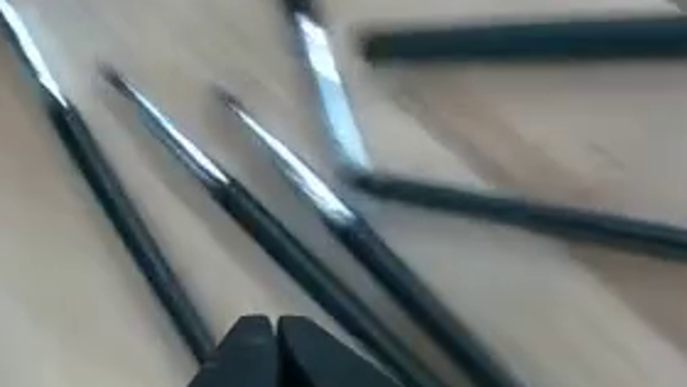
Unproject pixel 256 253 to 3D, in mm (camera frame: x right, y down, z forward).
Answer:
(-18, 12, 160)

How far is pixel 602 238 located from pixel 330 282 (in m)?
0.048

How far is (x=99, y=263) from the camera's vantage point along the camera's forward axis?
16.8cm

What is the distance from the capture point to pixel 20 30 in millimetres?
180

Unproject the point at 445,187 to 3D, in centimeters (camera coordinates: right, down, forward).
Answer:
(1.8, -0.1, 15.3)

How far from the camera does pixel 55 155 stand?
17.4 cm

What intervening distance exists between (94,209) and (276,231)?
0.143 ft

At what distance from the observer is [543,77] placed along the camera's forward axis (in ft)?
0.497

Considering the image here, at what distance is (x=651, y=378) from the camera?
0.141m

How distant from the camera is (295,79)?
16.3 centimetres

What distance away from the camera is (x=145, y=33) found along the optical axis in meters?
0.172

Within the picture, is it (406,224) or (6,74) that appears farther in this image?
(6,74)

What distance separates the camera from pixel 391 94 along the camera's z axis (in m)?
0.158

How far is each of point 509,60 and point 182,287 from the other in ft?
0.252

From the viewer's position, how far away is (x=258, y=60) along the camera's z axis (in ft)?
0.542

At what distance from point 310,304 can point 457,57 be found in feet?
0.177

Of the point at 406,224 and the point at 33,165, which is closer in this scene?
the point at 406,224

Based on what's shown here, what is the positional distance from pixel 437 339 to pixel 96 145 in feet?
0.275

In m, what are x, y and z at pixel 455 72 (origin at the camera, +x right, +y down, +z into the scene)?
(0.020, -0.023, 0.155)
